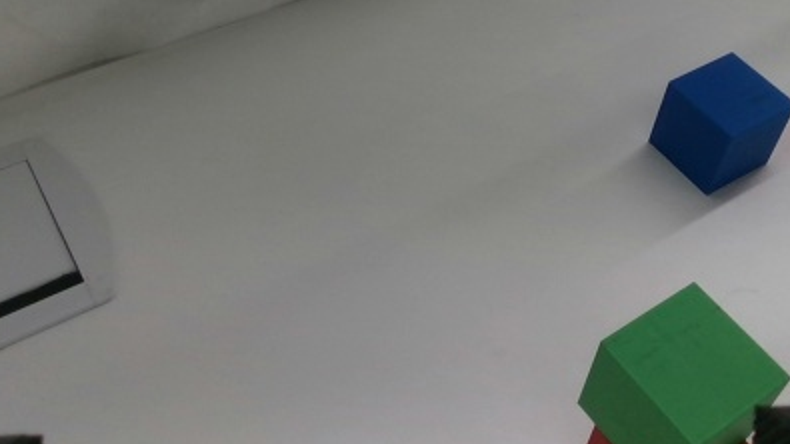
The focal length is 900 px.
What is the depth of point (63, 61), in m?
0.53
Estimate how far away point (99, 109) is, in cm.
52.1
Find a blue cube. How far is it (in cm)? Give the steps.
Location: (727, 111)
Edges: (679, 168), (759, 74)
Apparent size = √((759 - 679)² + (168 - 74)²) = 123 px
True size ≈ 6.3 cm
Distance = focal length × true size / apparent size = 900 × 6.3 / 123 = 46.1 cm
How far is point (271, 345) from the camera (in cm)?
42.3
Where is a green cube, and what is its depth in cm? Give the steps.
Location: (681, 379)
Edges: (612, 441), (742, 332)
Apparent size = √((742 - 612)² + (441 - 332)²) = 170 px
True size ≈ 6.0 cm
Distance = focal length × true size / apparent size = 900 × 6.0 / 170 = 31.8 cm
